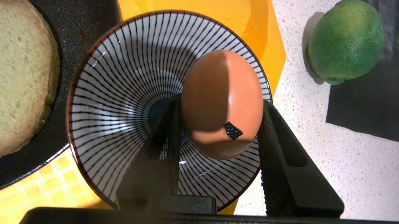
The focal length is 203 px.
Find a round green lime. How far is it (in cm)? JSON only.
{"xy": [346, 41], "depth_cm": 18.5}
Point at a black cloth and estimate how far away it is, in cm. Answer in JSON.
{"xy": [361, 105], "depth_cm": 26.4}
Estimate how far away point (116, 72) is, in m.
0.108
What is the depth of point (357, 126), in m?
0.260
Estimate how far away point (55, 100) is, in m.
0.116
